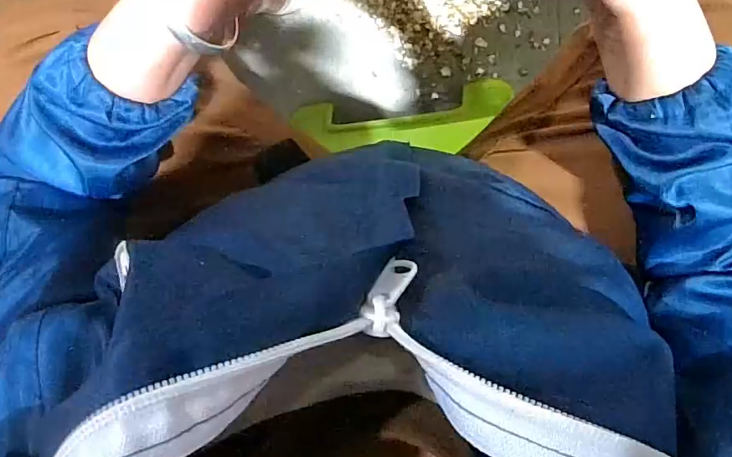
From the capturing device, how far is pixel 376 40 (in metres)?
0.762

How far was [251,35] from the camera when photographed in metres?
0.785

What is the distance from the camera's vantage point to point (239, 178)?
1.236ft

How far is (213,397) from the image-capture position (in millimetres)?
100

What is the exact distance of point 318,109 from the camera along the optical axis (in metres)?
0.827

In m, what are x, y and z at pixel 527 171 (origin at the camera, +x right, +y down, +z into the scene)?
(0.127, -0.043, 0.392)

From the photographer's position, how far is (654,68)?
20.3 centimetres

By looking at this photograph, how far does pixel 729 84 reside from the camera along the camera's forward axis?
0.193 m

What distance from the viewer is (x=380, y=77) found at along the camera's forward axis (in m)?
0.799

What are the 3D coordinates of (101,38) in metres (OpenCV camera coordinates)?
(-0.141, -0.095, 0.232)

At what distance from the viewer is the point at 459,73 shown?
77.8 centimetres

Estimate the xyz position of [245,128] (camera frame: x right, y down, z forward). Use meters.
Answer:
(-0.109, -0.088, 0.450)
